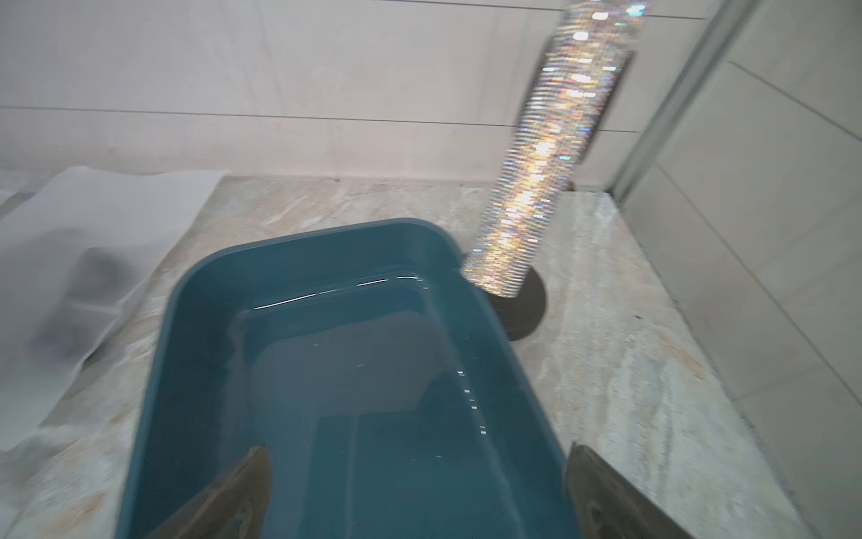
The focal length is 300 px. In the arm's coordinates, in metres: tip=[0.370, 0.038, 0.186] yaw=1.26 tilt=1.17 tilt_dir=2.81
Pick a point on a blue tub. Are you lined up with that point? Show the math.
Blue tub: at (196, 298)
Going straight down, the gripper lands at: (411, 518)
Error right in the image ≈ -0.189 m
Error up in the image ≈ 0.139 m
Image right, in the arm's axes = (cos(yaw), sin(yaw)) = (cos(1.26), sin(1.26)) = (0.306, 0.952)
Image up, in the arm's axes = (-sin(yaw), cos(yaw)) = (-0.952, 0.306)
Move = error right · image right + error up · image up = -0.189 · (0.306, 0.952) + 0.139 · (-0.952, 0.306) = (-0.190, -0.137) m
Target = tip + move = (0.370, 0.038) + (-0.190, -0.137) = (0.180, -0.099) m
Length of the move = √((-0.190)² + (-0.137)²) = 0.234 m
Lined up (within 0.02 m)? 0.234 ≥ 0.02, so no
